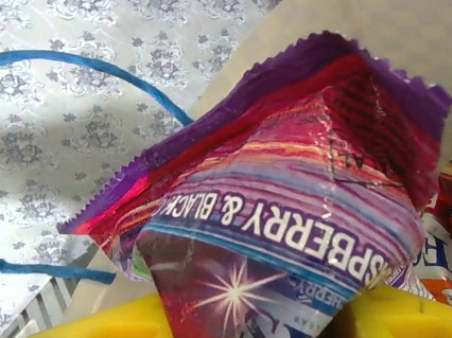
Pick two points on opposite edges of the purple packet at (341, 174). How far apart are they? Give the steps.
Physical size ≈ 5.4 cm
Endpoints: (168, 318), (443, 90)
Size in pixels = √((443 - 168)² + (318 - 90)²) = 357 px
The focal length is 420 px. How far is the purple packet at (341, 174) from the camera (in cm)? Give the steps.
Depth = focal length · physical size / size in pixels = 420 · 5.4 / 357 = 6.4 cm
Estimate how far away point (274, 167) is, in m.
0.064
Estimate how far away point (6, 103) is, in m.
0.421
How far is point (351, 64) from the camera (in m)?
0.067
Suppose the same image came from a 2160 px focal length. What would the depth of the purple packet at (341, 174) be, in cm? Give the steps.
Depth = focal length · physical size / size in pixels = 2160 · 5.4 / 357 = 32.7 cm
